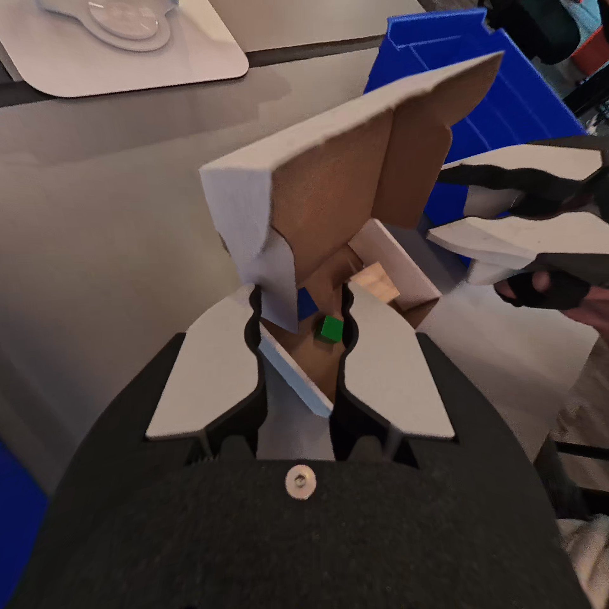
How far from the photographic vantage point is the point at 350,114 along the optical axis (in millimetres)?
101

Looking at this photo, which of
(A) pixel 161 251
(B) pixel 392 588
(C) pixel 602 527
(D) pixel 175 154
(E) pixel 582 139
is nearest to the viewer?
(B) pixel 392 588

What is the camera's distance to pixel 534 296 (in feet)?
0.545

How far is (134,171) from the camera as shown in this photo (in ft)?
0.788

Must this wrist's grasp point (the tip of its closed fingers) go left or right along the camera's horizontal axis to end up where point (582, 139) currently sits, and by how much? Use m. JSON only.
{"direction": "right", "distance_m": 0.174}

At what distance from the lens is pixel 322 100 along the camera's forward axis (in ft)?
1.135

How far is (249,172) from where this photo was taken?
8.1cm

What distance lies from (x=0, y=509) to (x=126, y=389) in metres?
0.185

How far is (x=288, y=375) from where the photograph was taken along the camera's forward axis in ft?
0.683

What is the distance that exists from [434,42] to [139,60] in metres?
0.355

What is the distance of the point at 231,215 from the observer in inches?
3.98

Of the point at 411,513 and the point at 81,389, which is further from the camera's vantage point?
the point at 81,389

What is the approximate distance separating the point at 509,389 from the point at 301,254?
1.036 feet

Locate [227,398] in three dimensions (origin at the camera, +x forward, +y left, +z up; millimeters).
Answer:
(69, 21, -25)

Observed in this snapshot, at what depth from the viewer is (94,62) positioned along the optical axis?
25.3 centimetres

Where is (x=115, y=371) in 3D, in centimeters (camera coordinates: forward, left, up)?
(19.4, 14.3, -5.1)

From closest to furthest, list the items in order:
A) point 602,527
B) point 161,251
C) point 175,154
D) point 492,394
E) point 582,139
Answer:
point 582,139
point 161,251
point 175,154
point 492,394
point 602,527

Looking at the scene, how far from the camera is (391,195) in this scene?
183 millimetres

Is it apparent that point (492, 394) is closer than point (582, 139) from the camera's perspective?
No

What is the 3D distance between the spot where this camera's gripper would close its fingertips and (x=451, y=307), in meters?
0.252

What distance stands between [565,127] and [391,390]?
0.498m

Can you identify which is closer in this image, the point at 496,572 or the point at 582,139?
the point at 496,572

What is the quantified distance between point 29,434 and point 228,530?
0.712ft

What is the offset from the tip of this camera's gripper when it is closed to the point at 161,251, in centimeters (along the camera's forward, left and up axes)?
(8.5, 12.6, 3.7)

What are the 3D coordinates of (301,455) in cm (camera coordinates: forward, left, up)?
(21.7, 0.3, -12.8)

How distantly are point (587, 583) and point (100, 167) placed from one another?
0.656 meters

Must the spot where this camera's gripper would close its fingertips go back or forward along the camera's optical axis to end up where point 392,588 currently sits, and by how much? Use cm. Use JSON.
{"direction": "back", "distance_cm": 10.6}
